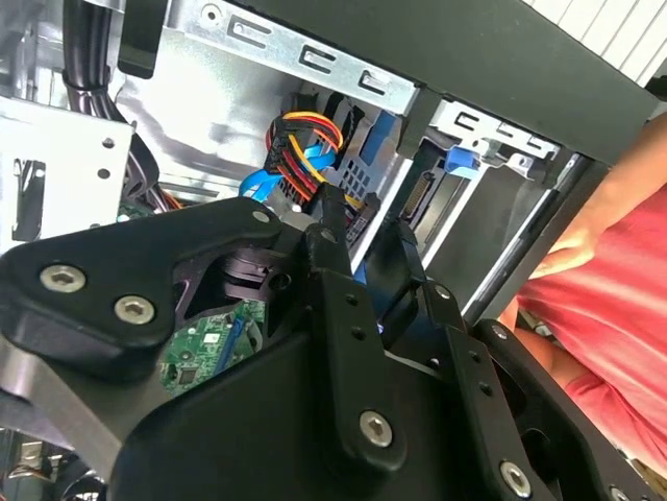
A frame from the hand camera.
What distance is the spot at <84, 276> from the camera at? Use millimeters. 68 mm.
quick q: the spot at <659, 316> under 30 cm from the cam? No.
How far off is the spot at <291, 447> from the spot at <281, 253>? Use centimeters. 6.0 cm.
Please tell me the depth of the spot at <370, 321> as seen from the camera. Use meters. 0.087 m.
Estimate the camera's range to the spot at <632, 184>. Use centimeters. 49.3 cm.
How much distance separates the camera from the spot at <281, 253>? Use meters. 0.115 m.
